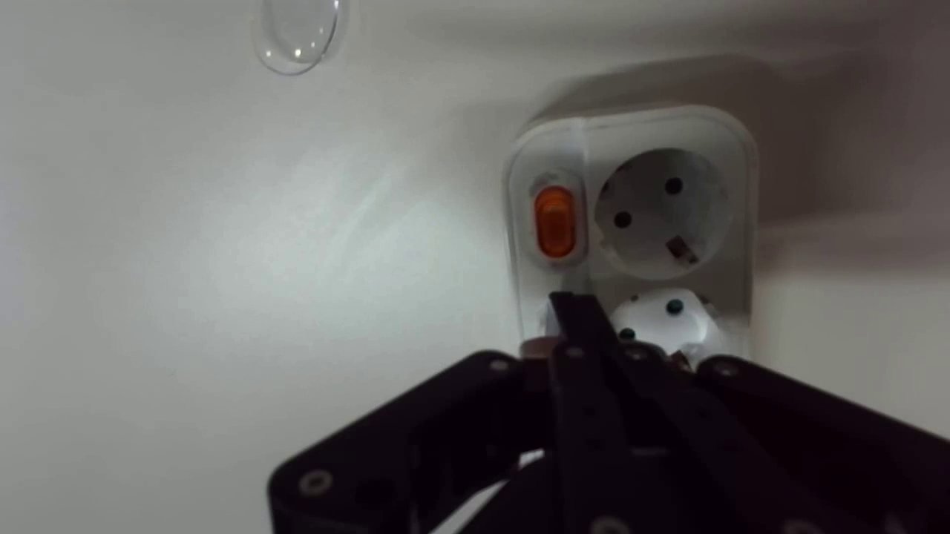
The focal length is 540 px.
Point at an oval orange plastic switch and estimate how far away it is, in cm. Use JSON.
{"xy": [555, 225], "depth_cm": 16.6}
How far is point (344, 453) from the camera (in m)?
0.092
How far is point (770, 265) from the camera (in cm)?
20.8
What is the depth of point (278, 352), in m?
0.236
